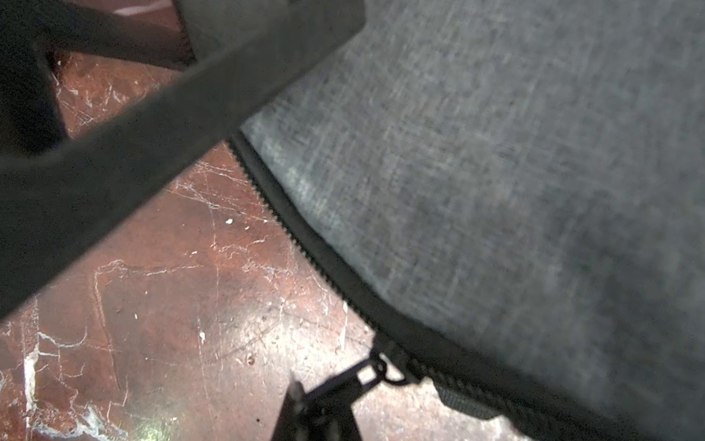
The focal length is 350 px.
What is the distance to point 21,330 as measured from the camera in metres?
0.210

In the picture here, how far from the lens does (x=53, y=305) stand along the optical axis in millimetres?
201

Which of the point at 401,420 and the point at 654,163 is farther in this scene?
the point at 401,420

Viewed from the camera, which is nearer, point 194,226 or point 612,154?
point 612,154

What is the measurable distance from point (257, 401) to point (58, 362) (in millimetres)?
140

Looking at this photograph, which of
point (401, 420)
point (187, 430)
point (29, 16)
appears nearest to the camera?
point (29, 16)

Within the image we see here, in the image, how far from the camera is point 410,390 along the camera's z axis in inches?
6.14

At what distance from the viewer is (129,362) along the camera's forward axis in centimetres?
19.1

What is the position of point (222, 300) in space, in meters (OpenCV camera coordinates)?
(-0.067, 0.038, 0.173)

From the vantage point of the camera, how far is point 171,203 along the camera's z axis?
17.5 cm

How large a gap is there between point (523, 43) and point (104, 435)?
0.899 feet

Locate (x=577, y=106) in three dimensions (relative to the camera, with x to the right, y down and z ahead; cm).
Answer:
(5.3, -2.6, 8.8)

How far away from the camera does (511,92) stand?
9.0 cm

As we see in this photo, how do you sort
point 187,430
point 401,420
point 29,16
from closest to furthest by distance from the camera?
point 29,16, point 401,420, point 187,430

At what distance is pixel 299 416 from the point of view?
0.080 metres

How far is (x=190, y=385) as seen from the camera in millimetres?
182

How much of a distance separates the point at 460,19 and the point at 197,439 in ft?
0.702

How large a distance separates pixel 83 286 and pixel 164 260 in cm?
6.3

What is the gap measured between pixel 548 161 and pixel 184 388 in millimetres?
193

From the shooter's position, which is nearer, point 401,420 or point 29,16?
point 29,16

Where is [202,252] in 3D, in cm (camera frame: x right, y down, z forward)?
(-7.8, 1.5, 17.3)

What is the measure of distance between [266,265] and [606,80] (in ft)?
0.452

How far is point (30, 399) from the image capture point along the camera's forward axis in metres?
0.213
